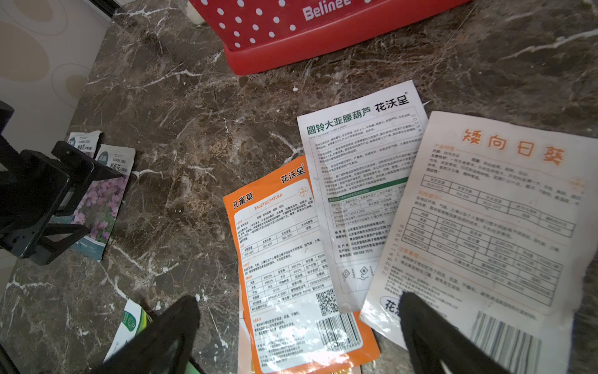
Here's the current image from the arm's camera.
> What's the lateral misalignment of the orange-backed packet relative to the jaws (centimetres)?
With respect to the gripper tips, the lateral displacement of the orange-backed packet is 0.4cm right.
> Determine if the end effector, advanced 5.4cm along its pointing direction, would still be short of the orange-backed packet. Reply YES or NO.
NO.
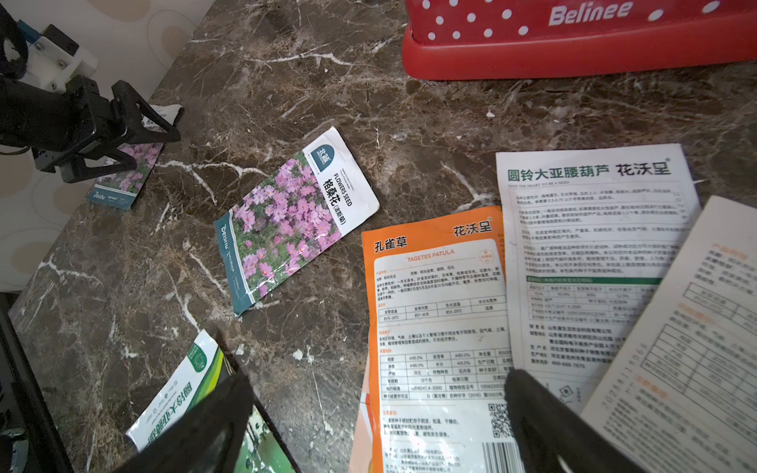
> What's the lateral misalignment of the orange-backed packet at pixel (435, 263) relative to the jaws (centimetres)?
With respect to the gripper tips, the lateral displacement of the orange-backed packet is 4.1cm right.
> Determine if the end effector, advanced 25cm along its pointing direction, would still be short of the orange-backed packet. Reply YES or NO.
NO.
